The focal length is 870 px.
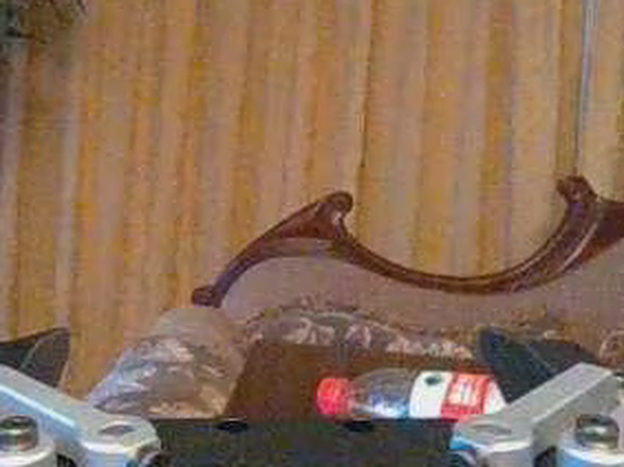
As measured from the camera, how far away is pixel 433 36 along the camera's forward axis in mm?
2600

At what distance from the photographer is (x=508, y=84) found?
2.610 m

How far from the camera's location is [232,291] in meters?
2.122

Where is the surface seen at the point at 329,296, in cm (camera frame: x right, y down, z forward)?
(3.7, 14.2, 205.2)

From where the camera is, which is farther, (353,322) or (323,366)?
(353,322)

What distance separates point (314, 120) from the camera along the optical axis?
8.643 ft

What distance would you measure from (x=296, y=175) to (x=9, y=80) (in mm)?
950

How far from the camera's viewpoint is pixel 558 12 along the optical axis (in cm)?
257.2

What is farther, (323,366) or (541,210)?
(541,210)

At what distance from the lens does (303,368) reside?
894 mm

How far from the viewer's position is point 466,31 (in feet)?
8.522

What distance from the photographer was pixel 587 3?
2574 mm

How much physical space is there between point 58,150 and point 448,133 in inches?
47.36

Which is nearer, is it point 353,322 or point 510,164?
point 353,322

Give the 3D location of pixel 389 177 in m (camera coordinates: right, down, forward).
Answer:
(0.230, -0.175, 2.657)

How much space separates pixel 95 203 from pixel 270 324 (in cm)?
101.8

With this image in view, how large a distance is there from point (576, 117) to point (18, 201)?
1.723 metres

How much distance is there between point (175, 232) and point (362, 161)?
0.618m

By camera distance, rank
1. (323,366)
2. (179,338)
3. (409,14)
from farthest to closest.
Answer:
(409,14), (179,338), (323,366)

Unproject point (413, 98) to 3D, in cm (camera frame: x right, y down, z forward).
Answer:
(30.2, -41.2, 262.4)

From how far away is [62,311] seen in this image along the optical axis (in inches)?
103.44

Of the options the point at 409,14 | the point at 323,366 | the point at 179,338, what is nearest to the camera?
the point at 323,366

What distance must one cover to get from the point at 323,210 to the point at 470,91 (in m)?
0.770
